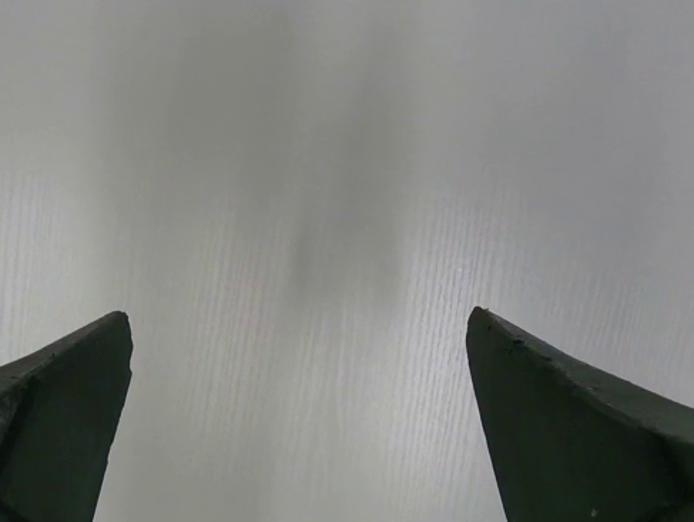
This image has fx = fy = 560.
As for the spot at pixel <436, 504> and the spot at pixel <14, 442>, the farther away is the spot at pixel <436, 504>.
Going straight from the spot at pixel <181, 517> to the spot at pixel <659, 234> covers 29 centimetres.
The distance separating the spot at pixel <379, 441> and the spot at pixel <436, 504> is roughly 5 centimetres.
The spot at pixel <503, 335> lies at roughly 13 centimetres from the camera.
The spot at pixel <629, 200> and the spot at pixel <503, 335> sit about 20 centimetres from each other.
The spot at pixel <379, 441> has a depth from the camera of 30 centimetres.
